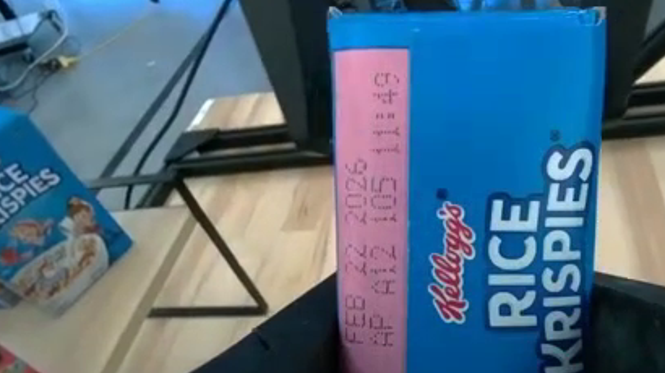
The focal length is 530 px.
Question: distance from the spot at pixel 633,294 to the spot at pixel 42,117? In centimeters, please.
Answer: 323.3 cm

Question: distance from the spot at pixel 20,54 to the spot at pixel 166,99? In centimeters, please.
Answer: 159.3 cm

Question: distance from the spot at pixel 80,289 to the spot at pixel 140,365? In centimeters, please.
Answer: 18.6 cm

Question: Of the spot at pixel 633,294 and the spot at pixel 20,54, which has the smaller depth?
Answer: the spot at pixel 633,294

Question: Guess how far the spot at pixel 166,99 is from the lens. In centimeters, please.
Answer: 267.8 cm

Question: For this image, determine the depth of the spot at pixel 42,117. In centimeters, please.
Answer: 290.2 cm

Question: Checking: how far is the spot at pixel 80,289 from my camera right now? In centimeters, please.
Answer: 38.2 cm

